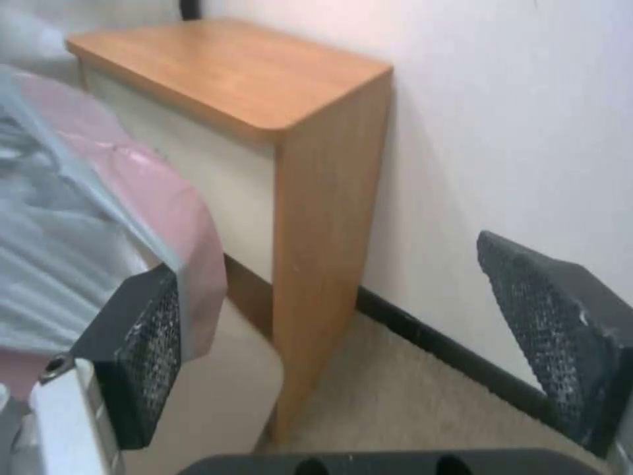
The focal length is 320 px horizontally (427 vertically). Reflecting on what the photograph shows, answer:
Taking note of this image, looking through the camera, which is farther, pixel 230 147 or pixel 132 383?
pixel 230 147

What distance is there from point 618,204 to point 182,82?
621 mm

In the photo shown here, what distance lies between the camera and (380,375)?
2.251ft

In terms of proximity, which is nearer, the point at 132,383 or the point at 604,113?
the point at 132,383

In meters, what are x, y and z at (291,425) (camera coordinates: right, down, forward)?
(-0.050, 0.267, 0.598)

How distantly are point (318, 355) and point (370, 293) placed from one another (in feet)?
0.65

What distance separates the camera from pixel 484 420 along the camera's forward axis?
63.7 centimetres

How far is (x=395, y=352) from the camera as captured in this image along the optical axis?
0.72 meters

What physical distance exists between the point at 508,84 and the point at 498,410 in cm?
47.9

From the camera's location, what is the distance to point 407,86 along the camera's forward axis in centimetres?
56.0

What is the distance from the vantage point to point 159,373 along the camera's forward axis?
8.8 centimetres

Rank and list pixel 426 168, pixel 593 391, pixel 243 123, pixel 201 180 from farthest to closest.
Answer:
pixel 426 168 > pixel 201 180 > pixel 243 123 > pixel 593 391

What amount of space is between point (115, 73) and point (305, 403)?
520 mm

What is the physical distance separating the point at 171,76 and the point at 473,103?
45.3cm

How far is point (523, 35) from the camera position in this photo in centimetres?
45.5

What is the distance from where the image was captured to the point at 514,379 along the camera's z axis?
647mm

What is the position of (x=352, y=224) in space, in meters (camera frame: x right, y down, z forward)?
(0.064, -0.016, 0.593)

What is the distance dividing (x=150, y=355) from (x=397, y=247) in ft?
2.10

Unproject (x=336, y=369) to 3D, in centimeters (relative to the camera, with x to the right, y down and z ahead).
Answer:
(4.0, 21.4, 68.6)

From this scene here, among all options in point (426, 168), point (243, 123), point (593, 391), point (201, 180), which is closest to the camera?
point (593, 391)

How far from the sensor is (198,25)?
611 mm

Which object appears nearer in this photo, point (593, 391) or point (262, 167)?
point (593, 391)

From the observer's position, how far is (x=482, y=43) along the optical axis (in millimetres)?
483
